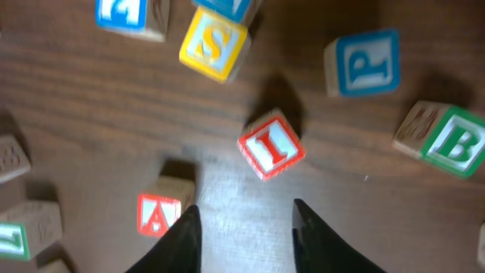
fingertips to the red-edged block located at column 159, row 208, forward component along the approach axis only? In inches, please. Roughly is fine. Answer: Approximately 2 in.
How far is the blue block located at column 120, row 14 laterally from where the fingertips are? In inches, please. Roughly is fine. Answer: Close to 3 in to the left.
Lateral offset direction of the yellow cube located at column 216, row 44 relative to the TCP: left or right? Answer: I'd say left.
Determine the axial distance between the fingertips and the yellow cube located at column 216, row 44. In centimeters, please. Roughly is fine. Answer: I'd say 7 cm.
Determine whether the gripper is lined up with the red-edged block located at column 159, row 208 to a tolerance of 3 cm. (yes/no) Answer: no
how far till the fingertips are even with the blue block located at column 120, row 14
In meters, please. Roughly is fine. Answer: About 0.08 m.
